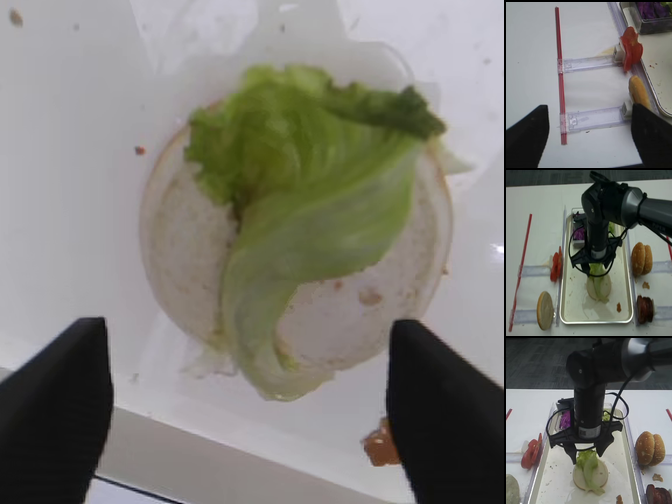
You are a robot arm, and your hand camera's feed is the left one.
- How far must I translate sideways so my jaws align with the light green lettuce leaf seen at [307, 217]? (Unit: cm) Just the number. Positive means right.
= 1.5
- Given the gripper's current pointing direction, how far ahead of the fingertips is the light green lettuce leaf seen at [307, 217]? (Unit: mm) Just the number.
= 40
